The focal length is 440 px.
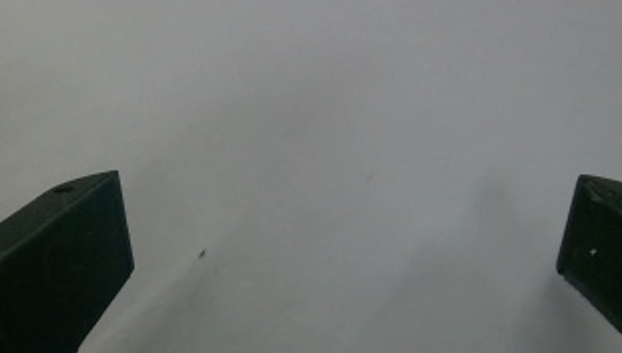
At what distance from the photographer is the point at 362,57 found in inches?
5.87

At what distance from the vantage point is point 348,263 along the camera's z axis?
11.3 centimetres

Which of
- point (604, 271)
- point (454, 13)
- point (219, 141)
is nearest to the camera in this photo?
point (604, 271)

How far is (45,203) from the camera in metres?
0.068

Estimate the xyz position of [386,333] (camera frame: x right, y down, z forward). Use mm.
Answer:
(18, 38, 104)

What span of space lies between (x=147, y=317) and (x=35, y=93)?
9.3 centimetres

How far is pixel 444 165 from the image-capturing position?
12.6 cm

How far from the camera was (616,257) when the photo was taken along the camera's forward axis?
0.205ft

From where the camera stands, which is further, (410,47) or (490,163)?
(410,47)

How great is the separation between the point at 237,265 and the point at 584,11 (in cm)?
14.6

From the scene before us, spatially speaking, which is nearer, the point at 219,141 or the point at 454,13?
the point at 219,141

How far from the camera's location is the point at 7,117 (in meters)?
0.147

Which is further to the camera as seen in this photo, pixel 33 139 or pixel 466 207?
pixel 33 139

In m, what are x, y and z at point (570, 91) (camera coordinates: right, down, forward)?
(0.082, -0.027, 0.137)

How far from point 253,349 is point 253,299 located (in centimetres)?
1.2

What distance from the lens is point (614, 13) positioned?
15.2cm

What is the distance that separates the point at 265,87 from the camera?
145 mm

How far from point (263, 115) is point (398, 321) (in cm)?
7.4

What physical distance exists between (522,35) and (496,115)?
37 mm

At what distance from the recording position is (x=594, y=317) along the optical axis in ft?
0.335

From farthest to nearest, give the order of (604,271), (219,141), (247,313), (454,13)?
(454,13), (219,141), (247,313), (604,271)

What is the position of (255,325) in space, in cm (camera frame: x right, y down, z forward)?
(-1.4, 3.7, 10.7)

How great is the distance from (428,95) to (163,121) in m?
0.085
